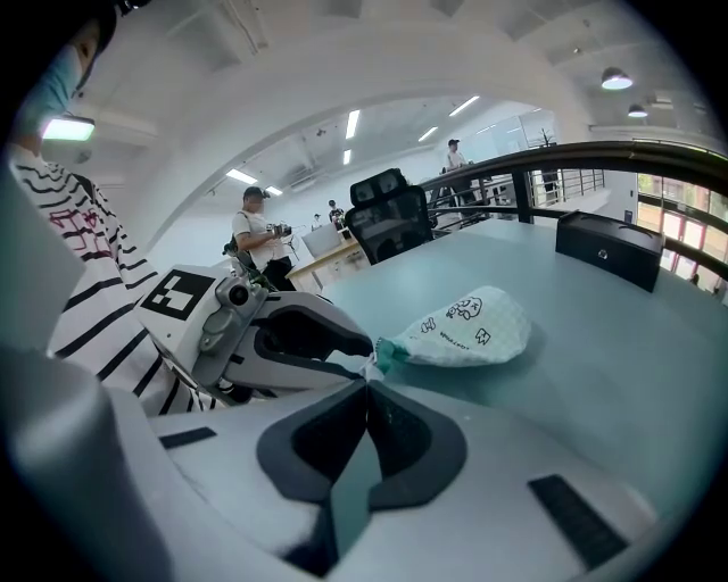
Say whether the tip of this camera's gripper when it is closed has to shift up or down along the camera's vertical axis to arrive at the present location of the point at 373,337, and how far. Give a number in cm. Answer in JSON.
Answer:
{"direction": "down", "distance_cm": 3.0}

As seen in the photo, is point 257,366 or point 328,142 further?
point 328,142

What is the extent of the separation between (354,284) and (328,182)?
539.8 cm

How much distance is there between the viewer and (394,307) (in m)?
0.381

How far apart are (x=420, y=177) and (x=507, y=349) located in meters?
5.899

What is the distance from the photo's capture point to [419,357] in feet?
0.566

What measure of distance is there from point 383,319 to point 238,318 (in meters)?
0.275

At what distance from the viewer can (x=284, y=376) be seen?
0.105 meters

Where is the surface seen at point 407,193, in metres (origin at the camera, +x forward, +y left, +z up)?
(0.952, -0.253, 0.612)

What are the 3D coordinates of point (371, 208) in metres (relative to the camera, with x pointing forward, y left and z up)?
(0.997, -0.030, 0.525)

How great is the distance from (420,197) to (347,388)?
112.7 centimetres

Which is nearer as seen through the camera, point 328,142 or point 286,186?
point 328,142

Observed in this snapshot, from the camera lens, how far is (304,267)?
1.415 meters

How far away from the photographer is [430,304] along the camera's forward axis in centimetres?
34.2

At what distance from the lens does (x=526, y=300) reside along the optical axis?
0.234 meters

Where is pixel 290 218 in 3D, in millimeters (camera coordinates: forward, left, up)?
(5014, 2437, 2405)

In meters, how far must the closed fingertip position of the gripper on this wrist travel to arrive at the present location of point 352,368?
0.179

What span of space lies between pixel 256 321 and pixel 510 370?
0.934ft

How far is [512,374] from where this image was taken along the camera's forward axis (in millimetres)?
157

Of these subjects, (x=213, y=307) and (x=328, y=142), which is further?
(x=328, y=142)

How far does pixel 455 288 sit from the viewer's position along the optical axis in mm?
350

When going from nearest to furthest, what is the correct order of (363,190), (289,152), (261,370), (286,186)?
(261,370) < (363,190) < (289,152) < (286,186)

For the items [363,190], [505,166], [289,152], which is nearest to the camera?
[505,166]

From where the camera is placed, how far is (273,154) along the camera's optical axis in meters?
3.164

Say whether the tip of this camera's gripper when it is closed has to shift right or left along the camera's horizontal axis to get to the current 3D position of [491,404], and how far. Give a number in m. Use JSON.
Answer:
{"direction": "right", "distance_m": 0.144}

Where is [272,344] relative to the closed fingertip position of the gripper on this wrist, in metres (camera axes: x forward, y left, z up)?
(0.037, 0.080, 0.006)

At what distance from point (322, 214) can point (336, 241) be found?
3.994 metres
